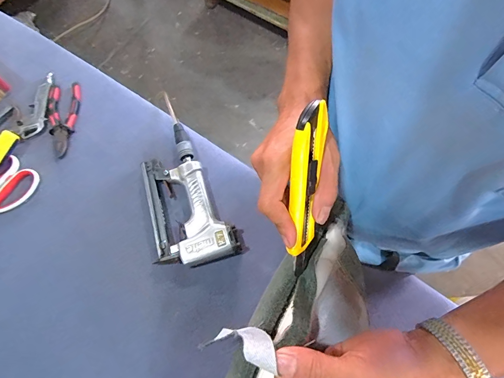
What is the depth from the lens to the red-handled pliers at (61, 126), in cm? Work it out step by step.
Opposite edges: (71, 85), (65, 156)
Actual size across the view ≈ 13.1 cm
Size in pixels = √((71 − 65)² + (156 − 85)²) = 71 px
Focal length ≈ 320 px
Distance from the camera = focal length × actual size ÷ size in pixels = 320 × 13.1 ÷ 71 = 59.0 cm
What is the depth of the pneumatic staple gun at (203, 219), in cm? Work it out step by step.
Opposite edges: (175, 123), (220, 259)
Actual size across the view ≈ 24.1 cm
Size in pixels = √((220 − 175)² + (259 − 123)²) = 143 px
Distance from the camera = focal length × actual size ÷ size in pixels = 320 × 24.1 ÷ 143 = 53.9 cm
